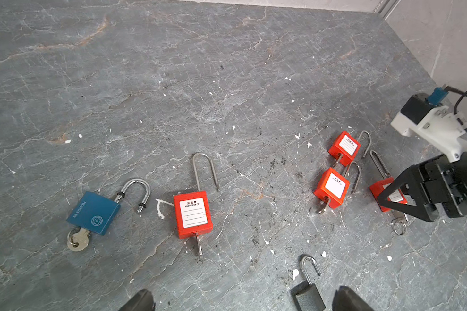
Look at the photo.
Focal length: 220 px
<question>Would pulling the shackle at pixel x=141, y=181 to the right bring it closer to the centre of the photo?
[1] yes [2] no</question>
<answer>1</answer>
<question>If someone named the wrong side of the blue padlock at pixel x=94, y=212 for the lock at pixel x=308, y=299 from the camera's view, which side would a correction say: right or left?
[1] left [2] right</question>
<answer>2</answer>
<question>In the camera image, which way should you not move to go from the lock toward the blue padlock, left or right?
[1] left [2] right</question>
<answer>2</answer>
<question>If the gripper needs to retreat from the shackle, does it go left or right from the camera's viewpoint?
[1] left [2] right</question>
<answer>2</answer>
